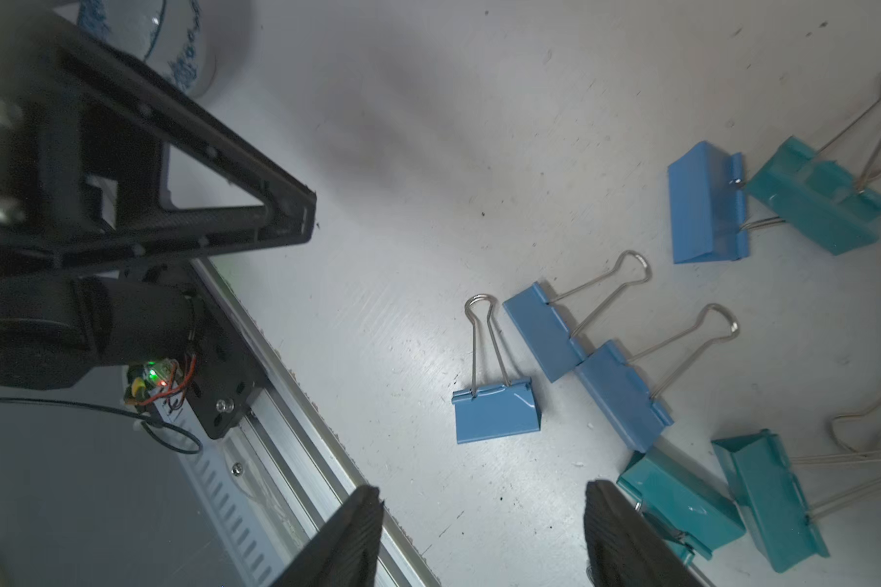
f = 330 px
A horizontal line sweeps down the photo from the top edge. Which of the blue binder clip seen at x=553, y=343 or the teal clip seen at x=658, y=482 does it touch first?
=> the blue binder clip
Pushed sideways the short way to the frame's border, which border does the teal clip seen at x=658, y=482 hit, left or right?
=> right
